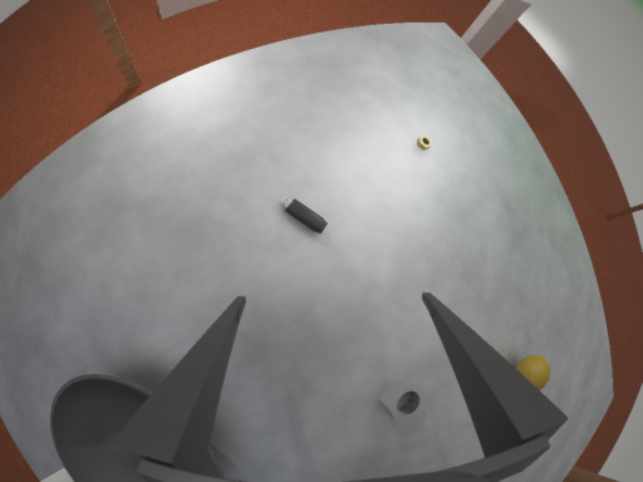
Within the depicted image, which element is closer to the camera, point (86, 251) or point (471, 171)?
point (86, 251)

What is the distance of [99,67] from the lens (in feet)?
3.631

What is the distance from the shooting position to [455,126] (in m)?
0.271

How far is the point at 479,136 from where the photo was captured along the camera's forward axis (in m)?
0.277

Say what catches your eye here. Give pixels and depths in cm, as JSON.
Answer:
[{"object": "plug", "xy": [304, 215], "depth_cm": 20.7}, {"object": "bowl", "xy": [98, 426], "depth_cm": 14.1}, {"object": "ball", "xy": [535, 369], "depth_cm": 19.7}, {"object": "nut", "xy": [422, 144], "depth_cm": 24.6}]

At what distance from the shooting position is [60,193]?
174 millimetres

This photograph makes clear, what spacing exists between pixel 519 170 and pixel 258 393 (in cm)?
37.6

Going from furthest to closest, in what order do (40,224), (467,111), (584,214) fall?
1. (584,214)
2. (467,111)
3. (40,224)

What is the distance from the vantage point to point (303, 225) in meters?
0.214

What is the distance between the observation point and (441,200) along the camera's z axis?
245 mm

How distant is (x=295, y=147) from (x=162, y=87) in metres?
0.152

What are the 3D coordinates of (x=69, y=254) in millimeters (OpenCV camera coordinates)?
(-215, 11, 168)

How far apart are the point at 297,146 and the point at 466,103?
22.9cm

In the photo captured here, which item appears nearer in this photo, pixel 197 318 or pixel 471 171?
pixel 197 318

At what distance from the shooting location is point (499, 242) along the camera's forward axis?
0.253 m

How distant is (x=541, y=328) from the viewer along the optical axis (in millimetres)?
248

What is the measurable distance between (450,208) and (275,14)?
193.8cm

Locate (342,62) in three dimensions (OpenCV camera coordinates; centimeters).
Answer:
(2.2, -19.3, 25.6)
